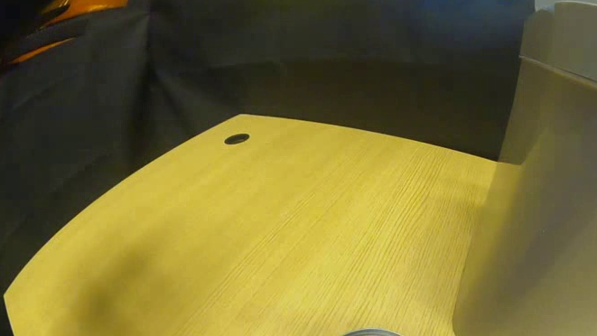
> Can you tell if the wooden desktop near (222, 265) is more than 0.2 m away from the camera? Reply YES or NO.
YES
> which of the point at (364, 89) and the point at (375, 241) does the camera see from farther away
I'd go with the point at (364, 89).
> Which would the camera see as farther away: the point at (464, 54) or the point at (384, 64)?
The point at (384, 64) lies farther out.
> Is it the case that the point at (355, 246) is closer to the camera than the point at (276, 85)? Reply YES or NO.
YES
